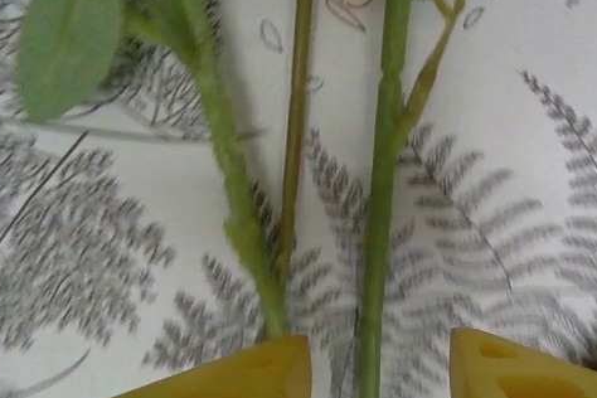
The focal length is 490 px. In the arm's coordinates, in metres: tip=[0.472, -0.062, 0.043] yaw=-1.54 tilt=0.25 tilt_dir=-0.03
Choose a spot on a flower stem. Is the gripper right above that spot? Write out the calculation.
Flower stem: pixel (378, 270)
Going straight down, the gripper lands at: (374, 303)
Error right in the picture ~ 0.001 m
Error up in the picture ~ 0.009 m
Picture right, in the arm's axes = (cos(yaw), sin(yaw)) = (cos(-1.54), sin(-1.54)) = (0.031, -1.000)
Picture up, in the arm's axes = (-sin(yaw), cos(yaw)) = (1.000, 0.031)
Move = error right * picture right + error up * picture up = 0.001 * (0.031, -1.000) + 0.009 * (1.000, 0.031) = (0.009, -0.001) m
Goal = tip + move = (0.472, -0.062) + (0.009, -0.001) = (0.481, -0.063) m
Distance to move = sqrt(0.009**2 + (-0.001)**2) = 0.009 m
Lined up (within 0.02 m)? 0.009 < 0.02, so yes
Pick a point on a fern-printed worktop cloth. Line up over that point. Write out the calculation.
Fern-printed worktop cloth: pixel (582, 161)
Going straight down, the gripper lands at: (374, 303)
Error right in the picture ~ 0.047 m
Error up in the picture ~ 0.034 m
Picture right, in the arm's axes = (cos(yaw), sin(yaw)) = (cos(-1.54), sin(-1.54)) = (0.031, -1.000)
Picture up, in the arm's axes = (-sin(yaw), cos(yaw)) = (1.000, 0.031)
Move = error right * picture right + error up * picture up = 0.047 * (0.031, -1.000) + 0.034 * (1.000, 0.031) = (0.035, -0.046) m
Goal = tip + move = (0.472, -0.062) + (0.035, -0.046) = (0.507, -0.108) m
Distance to move = sqrt(0.035**2 + (-0.046)**2) = 0.058 m
Lined up before the move (within 0.02 m)? 0.058 >= 0.02, so no
